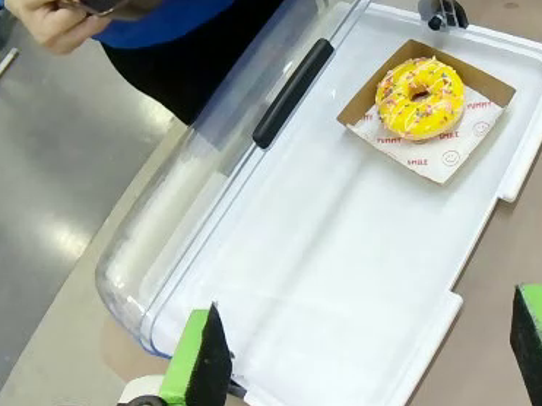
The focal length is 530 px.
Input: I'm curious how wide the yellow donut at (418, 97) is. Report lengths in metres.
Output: Something like 0.090 metres.
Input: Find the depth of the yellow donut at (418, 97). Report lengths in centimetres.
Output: 54.8 centimetres or so.
